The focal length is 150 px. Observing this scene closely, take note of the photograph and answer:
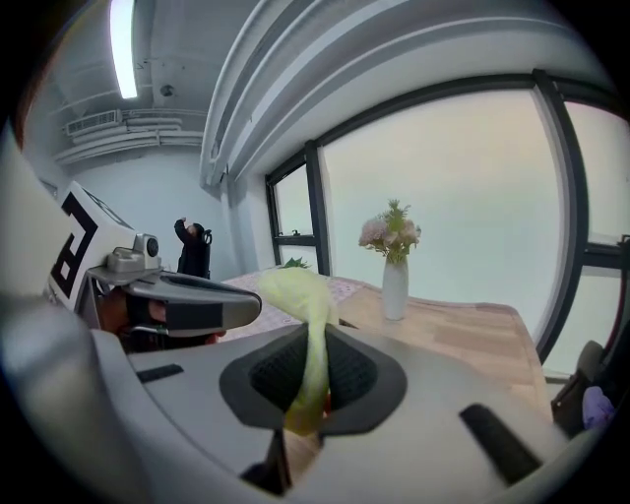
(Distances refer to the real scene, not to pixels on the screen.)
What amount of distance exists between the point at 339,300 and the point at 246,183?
1902mm

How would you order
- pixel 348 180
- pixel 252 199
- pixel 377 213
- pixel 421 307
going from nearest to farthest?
1. pixel 421 307
2. pixel 377 213
3. pixel 348 180
4. pixel 252 199

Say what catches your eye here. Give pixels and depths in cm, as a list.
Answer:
- cloth [306,295]: 11.2 cm
- vase [396,287]: 36.1 cm

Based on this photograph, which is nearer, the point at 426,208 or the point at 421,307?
the point at 421,307

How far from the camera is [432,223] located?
0.705 meters

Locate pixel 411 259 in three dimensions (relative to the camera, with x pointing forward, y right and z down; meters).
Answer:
(0.831, 0.580, 0.045)

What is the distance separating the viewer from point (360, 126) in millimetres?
871

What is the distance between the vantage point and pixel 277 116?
97.9cm

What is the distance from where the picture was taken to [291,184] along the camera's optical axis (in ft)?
5.109

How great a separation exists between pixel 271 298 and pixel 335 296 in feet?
1.603

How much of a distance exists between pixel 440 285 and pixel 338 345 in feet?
3.140

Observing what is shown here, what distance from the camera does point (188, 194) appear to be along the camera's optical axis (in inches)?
75.98

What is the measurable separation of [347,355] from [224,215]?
104.89 inches

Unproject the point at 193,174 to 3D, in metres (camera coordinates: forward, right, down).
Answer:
(1.926, -2.157, -1.337)

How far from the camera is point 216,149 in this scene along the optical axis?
79.04 inches

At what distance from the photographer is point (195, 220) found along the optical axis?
80.67 inches

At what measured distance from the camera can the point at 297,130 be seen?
0.960 meters

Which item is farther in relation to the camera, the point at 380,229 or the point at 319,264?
the point at 319,264
